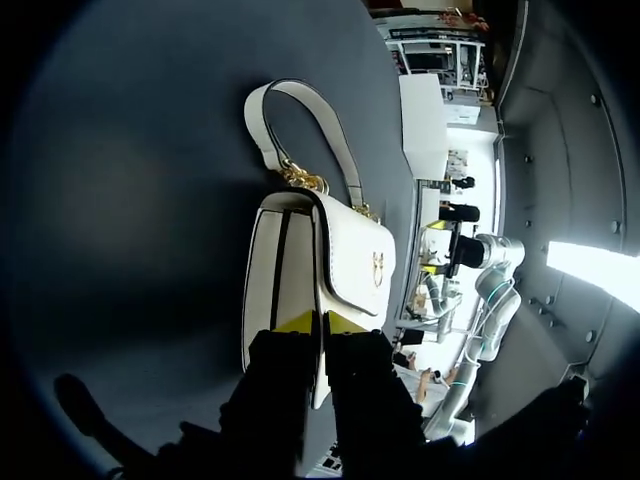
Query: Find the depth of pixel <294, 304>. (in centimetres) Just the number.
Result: 12.3
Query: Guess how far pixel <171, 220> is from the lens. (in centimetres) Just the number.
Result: 8.7
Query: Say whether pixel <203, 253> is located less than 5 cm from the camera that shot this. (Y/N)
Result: N.
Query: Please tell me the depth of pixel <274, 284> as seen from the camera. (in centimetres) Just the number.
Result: 13.0
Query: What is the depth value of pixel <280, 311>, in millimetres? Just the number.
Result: 126
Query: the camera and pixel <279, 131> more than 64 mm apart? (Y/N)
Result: Y.
